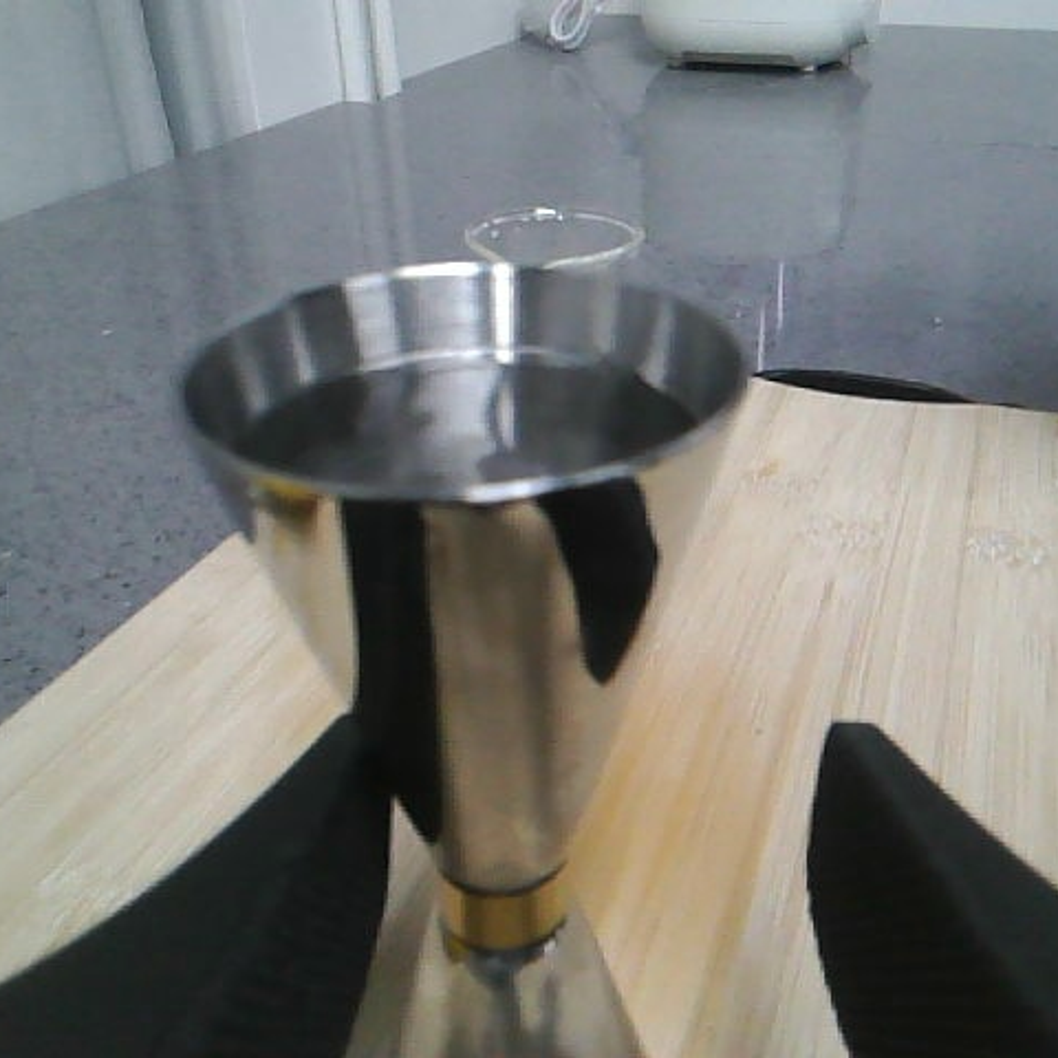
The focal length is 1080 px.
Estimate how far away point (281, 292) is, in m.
0.489
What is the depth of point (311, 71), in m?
0.819
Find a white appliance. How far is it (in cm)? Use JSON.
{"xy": [765, 38], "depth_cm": 93.3}
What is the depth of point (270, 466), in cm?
9.7
